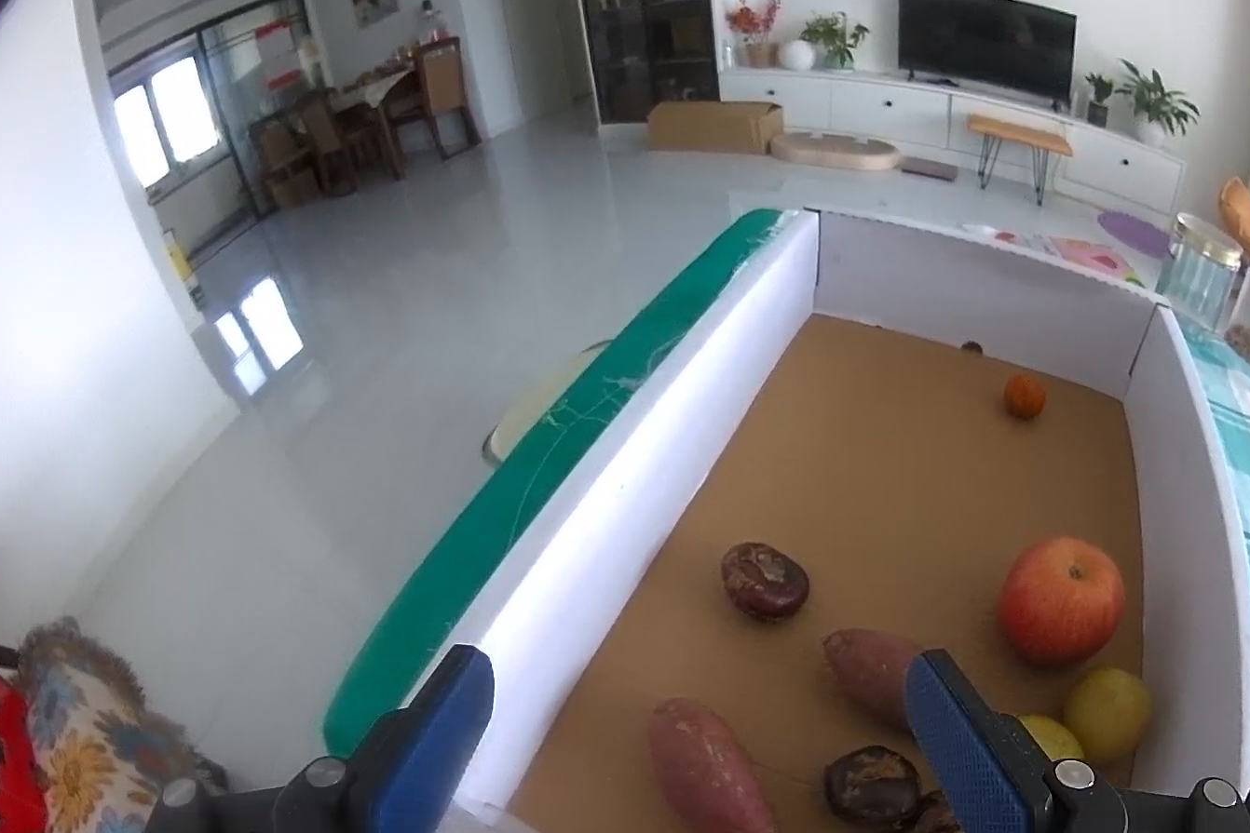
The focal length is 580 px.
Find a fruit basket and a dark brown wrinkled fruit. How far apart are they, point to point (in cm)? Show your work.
Fruit basket: at (730, 420), depth ≈ 36.5 cm
Dark brown wrinkled fruit: at (767, 584), depth ≈ 27.6 cm
Difference in the image plane ≈ 9.2 cm
Depth difference = 36.5 - 27.6 = 8.9 cm
Total distance = √(difference in the image plane² + depth difference²) = √(9.2² + 8.9²) = 12.8 cm
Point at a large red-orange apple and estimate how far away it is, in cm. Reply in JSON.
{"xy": [1062, 600], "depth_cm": 22.7}
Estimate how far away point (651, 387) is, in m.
0.271
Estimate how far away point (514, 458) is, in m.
0.391
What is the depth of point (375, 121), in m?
2.732
